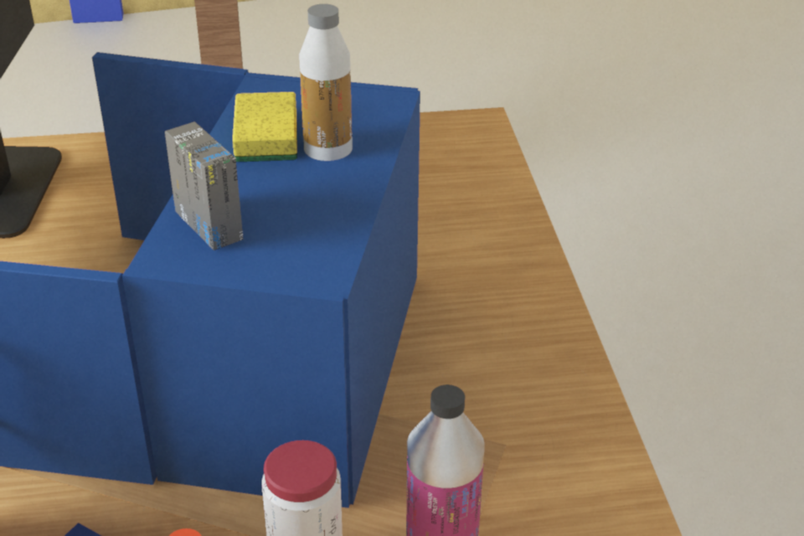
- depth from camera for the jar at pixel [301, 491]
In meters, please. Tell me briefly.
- Looks like 0.996 metres.
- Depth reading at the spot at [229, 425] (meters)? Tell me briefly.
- It's 1.130 metres away.
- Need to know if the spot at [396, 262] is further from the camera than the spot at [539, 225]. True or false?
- False
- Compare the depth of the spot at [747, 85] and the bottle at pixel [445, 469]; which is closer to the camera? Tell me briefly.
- That would be the bottle at pixel [445, 469].
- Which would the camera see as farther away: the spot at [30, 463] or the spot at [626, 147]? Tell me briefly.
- The spot at [626, 147], I'd say.
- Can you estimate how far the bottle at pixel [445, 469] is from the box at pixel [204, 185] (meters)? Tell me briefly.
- They're about 0.327 metres apart.
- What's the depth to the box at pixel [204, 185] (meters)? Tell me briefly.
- Somewhere near 1.031 metres.
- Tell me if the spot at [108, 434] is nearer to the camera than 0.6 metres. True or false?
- False
